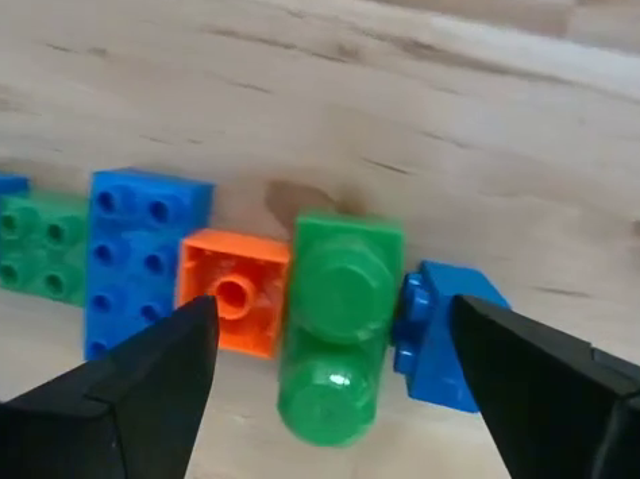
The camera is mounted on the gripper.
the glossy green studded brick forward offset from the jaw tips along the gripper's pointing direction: 0.005 metres.
